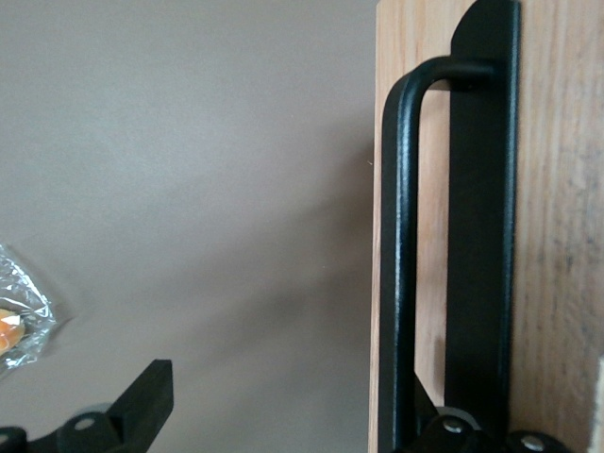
(1) The handle bar at 400,236: lateral and vertical shift needed to align the TCP in cm?
Solution: right by 3.8 centimeters, up by 6.1 centimeters
(2) What is the depth gap between the gripper fingertips and the wrapped pastry at 10,326, along the approach direction only in cm?
Solution: about 12.4 centimeters
(3) If I wanted my jaws lined up with the wrapped pastry at 10,326, how far would I slide sideways in cm?
Solution: left by 22.3 centimeters
